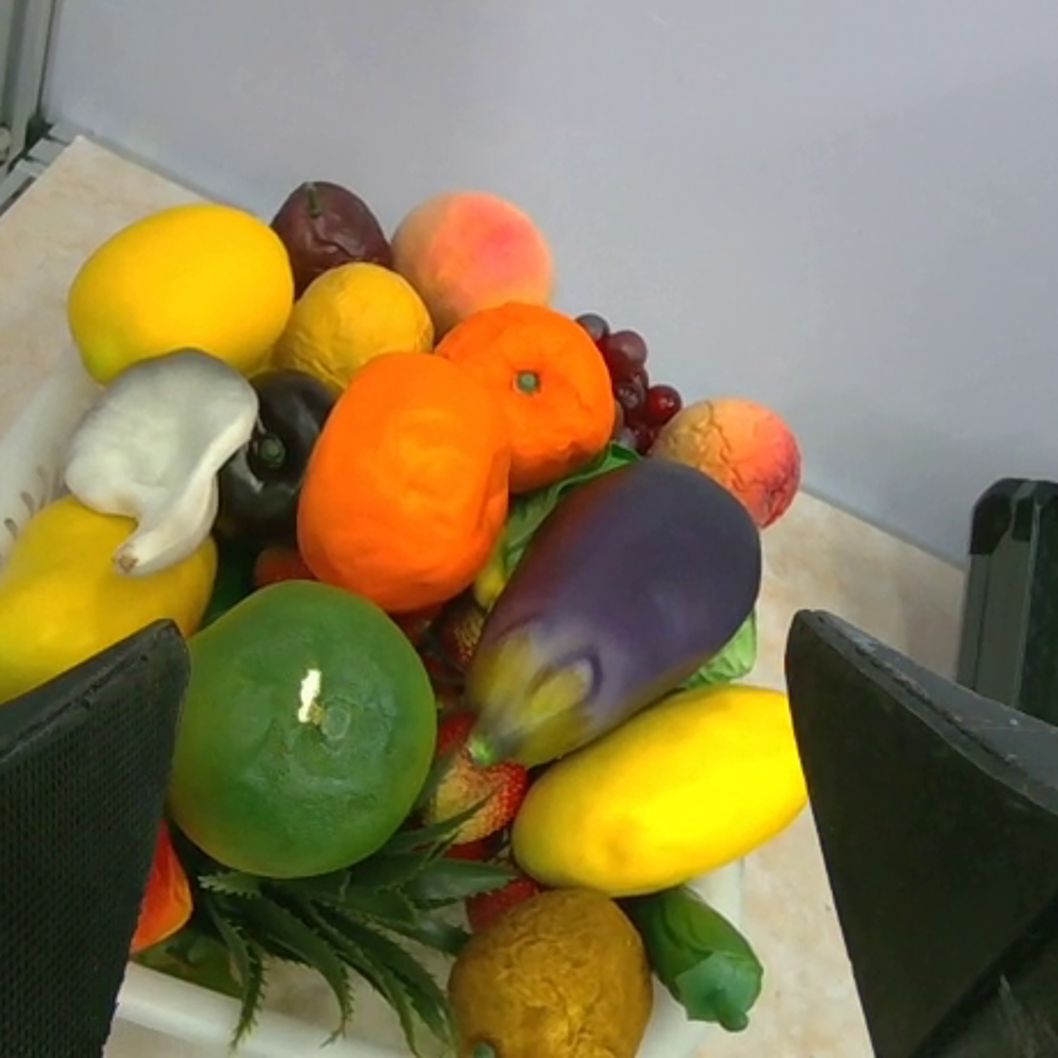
If you slide a card upward over the picture from the bottom, which of the eggplant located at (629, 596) or the yellow fruit located at (180, 286) disappears later?
Answer: the yellow fruit
Imagine wiping the image blank with a sideways stroke beginning at the left border. Does the peach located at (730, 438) vanish ahead of the centre point?
Answer: no
From the camera's angle, does the yellow fruit located at (180, 286) head right if it's pushed away from the eggplant?
Answer: no
Suppose the photo fades out column by column, beginning on the left. Is the peach gone before the middle of the picture?
Answer: no
If this image loads line by line from the top down, which of the eggplant or the yellow fruit located at (180, 286) appears on screen first?
Answer: the yellow fruit
With the camera held level facing south, which way from centre lies the yellow fruit located at (180, 286), east or west?
Answer: east
